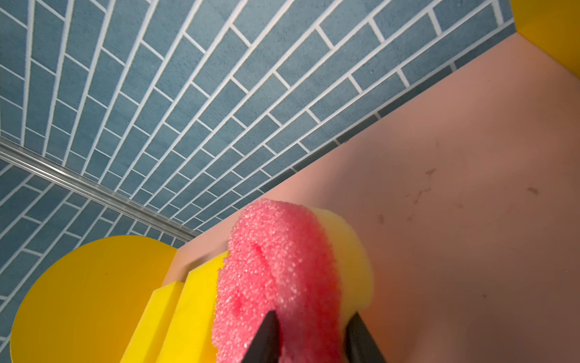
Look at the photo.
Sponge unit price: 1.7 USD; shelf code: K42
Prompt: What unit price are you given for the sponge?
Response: 1.7 USD

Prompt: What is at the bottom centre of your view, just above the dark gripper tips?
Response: It is a soft, fuzzy, sponge-like object.

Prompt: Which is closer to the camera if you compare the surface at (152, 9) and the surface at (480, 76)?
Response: surface at (480, 76)

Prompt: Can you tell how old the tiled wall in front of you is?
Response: No, I can't tell the wall's age from this photo.

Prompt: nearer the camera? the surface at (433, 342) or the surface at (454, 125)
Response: surface at (433, 342)

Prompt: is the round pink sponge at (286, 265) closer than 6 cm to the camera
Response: nope

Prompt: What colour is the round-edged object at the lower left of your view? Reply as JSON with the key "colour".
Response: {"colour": "yellow"}

